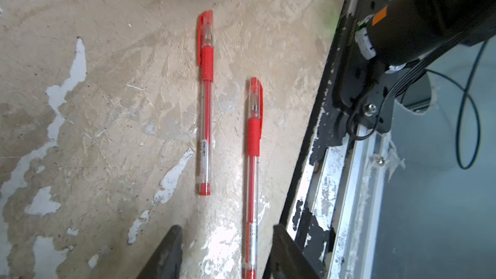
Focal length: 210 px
whats the distance to the red gel pen at (205, 22) from the gripper fingers
Report lengths in centimeters. Tell me briefly.
Answer:
My estimate: 15.9 cm.
